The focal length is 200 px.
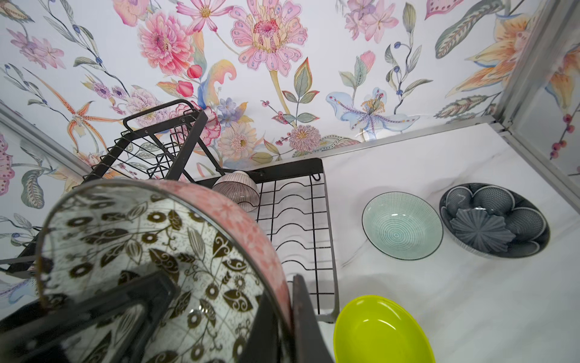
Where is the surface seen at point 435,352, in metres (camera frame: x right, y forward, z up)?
(0.202, 0.268, -0.221)

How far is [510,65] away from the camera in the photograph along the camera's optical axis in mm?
416

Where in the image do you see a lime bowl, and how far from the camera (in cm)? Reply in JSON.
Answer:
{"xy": [383, 330], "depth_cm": 28.8}

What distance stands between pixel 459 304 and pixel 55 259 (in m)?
0.431

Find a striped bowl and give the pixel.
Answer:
[239,191]

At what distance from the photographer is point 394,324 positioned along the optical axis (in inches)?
11.09

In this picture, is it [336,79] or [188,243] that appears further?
[336,79]

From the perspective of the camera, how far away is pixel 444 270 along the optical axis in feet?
1.042

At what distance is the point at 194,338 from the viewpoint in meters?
0.116

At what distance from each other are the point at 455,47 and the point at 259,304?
1.830 ft

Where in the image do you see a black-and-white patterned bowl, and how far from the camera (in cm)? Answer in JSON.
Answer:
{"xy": [150, 251], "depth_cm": 11.8}

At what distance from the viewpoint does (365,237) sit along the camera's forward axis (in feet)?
1.264

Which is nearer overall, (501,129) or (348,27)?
(348,27)

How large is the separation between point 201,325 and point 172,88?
517 millimetres

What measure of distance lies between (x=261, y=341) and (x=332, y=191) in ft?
1.409

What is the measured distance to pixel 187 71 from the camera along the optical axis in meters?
0.466

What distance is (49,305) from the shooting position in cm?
10.2

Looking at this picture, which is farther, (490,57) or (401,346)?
(490,57)

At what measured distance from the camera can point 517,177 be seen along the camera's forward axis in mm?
367

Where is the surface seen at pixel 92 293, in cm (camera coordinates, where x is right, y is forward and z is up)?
(-10.0, 10.7, -5.9)

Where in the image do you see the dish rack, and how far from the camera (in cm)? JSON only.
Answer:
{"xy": [326, 220], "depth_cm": 40.9}
